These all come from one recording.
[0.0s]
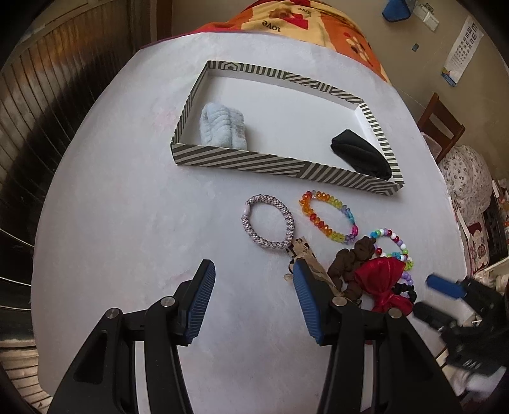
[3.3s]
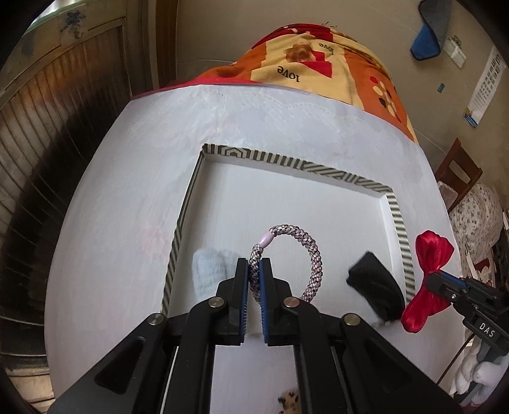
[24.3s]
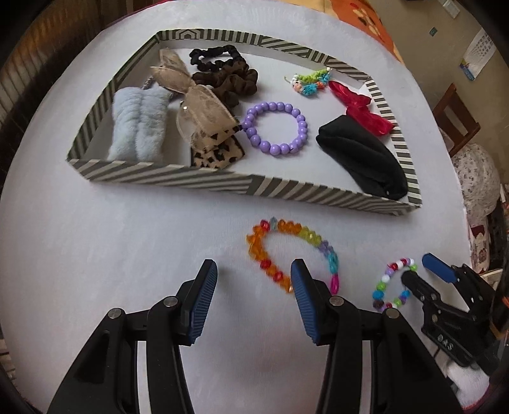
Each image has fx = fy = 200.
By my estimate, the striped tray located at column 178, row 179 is 13 cm from the camera.
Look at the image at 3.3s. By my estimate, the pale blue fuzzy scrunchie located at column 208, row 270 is 17 cm from the camera.
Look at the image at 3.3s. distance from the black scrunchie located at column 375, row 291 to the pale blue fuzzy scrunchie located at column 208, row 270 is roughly 21 cm
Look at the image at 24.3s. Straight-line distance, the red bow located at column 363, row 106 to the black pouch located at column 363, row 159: 10 cm.
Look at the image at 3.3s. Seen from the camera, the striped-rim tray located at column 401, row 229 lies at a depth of 26 cm.
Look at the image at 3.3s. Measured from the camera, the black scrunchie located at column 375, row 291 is 21 cm away.
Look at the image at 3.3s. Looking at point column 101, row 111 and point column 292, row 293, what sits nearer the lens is point column 292, row 293.
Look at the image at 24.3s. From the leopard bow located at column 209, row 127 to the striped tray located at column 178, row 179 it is 4 cm.
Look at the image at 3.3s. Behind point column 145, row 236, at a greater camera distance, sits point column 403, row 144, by 15 cm.
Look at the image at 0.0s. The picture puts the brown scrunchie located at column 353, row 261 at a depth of 19 cm.
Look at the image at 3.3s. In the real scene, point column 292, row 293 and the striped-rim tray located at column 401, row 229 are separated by 22 cm, point to point.
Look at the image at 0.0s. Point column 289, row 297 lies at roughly 18 cm from the camera.
